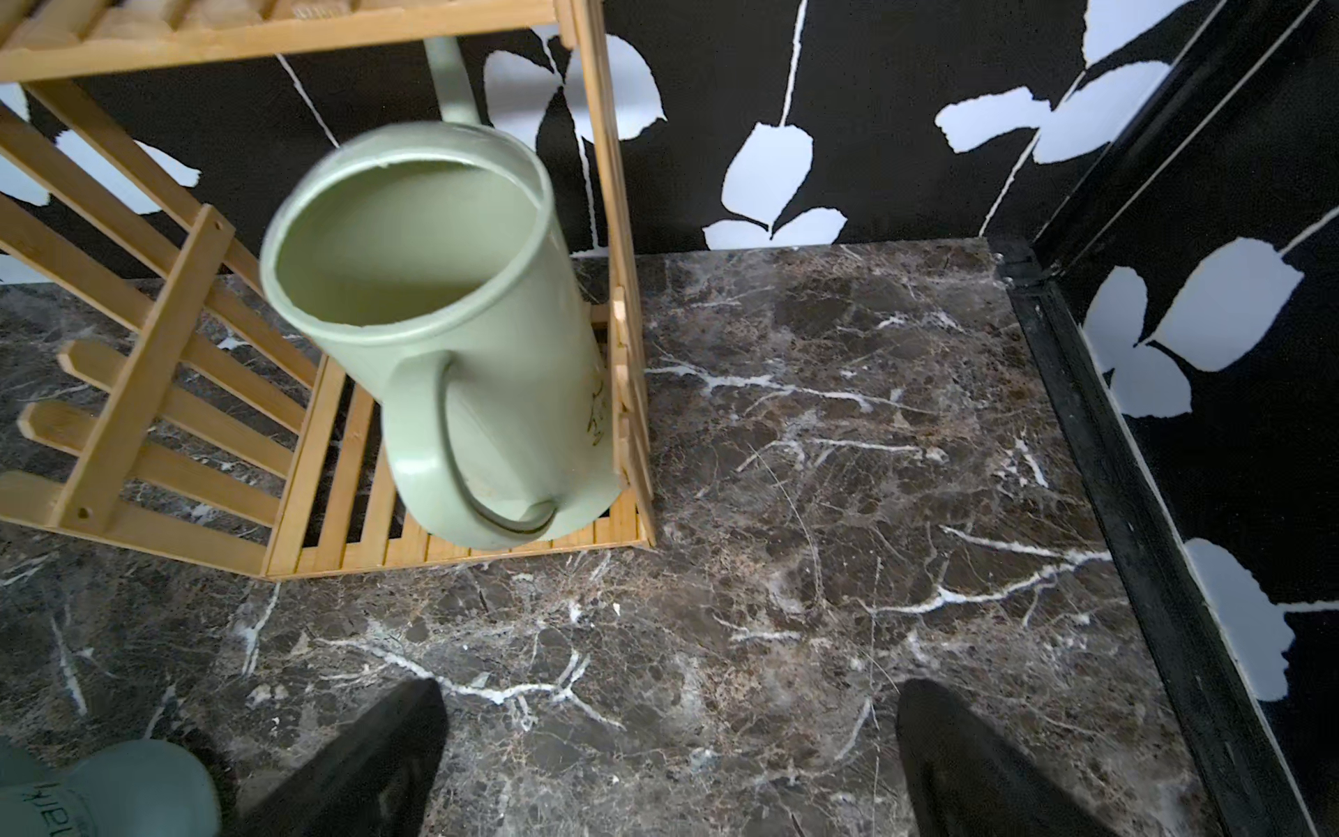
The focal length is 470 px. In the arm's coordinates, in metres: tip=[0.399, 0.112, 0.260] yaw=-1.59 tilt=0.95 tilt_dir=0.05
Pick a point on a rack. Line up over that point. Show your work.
Rack: at (290, 40)
Spot straight below the gripper: (697, 698)
Gap right in the picture ≈ -0.127 m
Gap up in the picture ≈ 0.182 m
Picture right, in the arm's axes = (cos(yaw), sin(yaw)) = (cos(-1.59), sin(-1.59)) = (-0.019, -1.000)
Picture up, in the arm's axes = (-sin(yaw), cos(yaw)) = (1.000, -0.019)
Move = gap right × picture right + gap up × picture up = -0.127 × (-0.019, -1.000) + 0.182 × (1.000, -0.019) = (0.184, 0.124) m
New position = tip + move = (0.399, 0.112) + (0.184, 0.124) = (0.583, 0.236) m
Length of the move = √(0.184² + 0.124²) = 0.222 m
Lined up before moving (within 0.02 m)? 0.222 ≥ 0.02, so no
